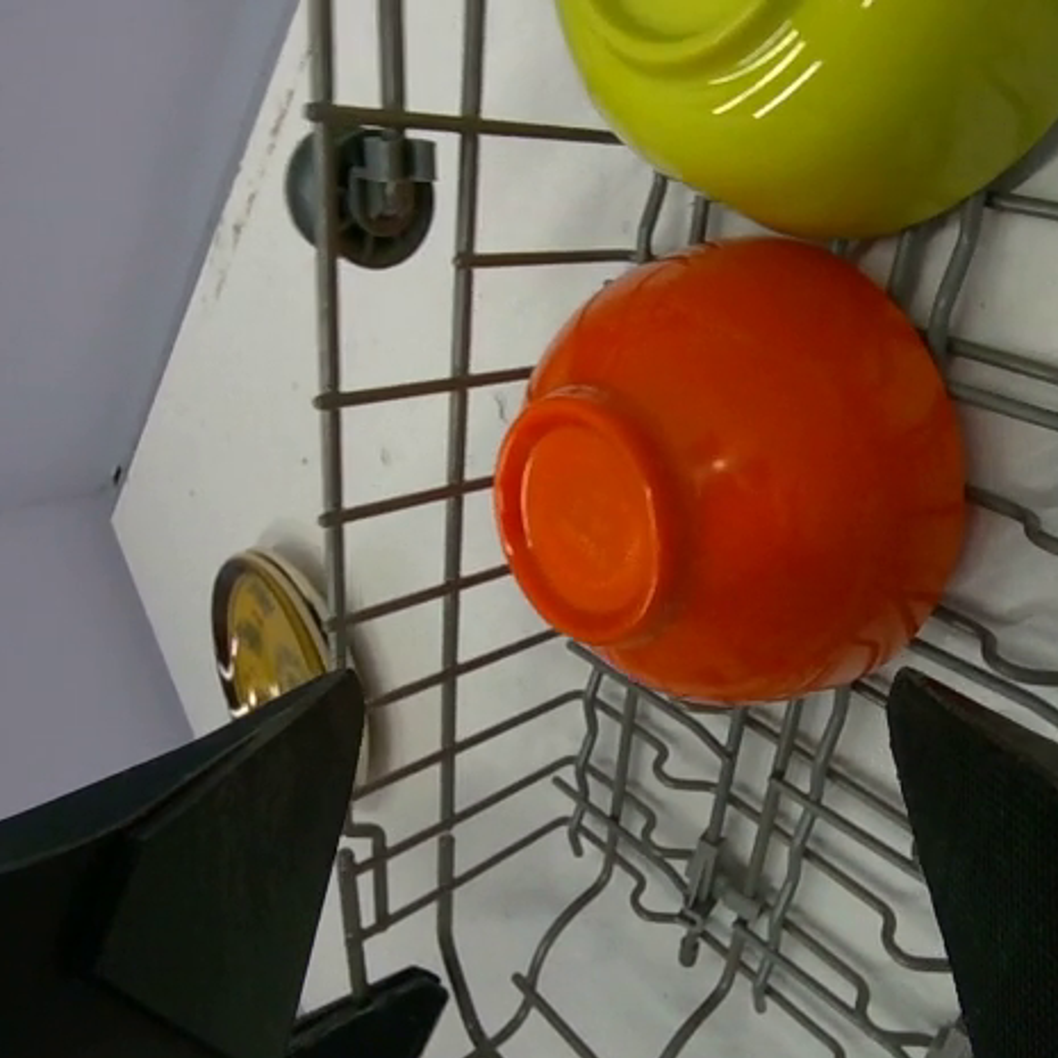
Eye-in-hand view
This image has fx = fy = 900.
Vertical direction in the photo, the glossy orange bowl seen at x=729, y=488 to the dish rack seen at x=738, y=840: down.
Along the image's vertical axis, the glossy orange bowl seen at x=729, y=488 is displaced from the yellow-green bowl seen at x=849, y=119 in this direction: down.
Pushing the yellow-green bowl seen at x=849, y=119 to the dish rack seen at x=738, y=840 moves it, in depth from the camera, farther
